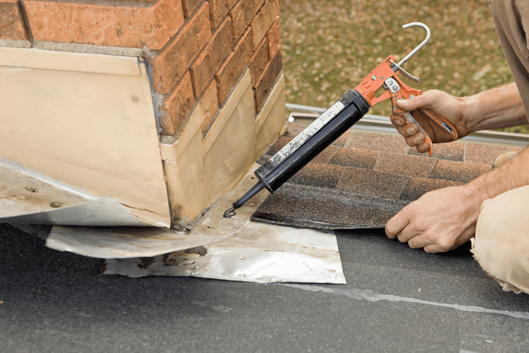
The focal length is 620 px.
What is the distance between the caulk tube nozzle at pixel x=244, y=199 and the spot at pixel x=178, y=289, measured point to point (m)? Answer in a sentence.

It comes to 0.181 m.

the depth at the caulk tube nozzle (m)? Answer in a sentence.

The depth is 0.838 m.

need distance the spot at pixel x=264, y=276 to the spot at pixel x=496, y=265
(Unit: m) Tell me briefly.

Estimated: 0.265 m.

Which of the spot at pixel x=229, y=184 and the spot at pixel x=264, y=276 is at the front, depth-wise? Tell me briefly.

Closer: the spot at pixel x=264, y=276

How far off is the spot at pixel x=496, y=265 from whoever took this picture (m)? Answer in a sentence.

The camera is 0.706 m from the spot at pixel x=496, y=265.

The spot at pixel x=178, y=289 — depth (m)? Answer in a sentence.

The spot at pixel x=178, y=289 sits about 0.702 m away.

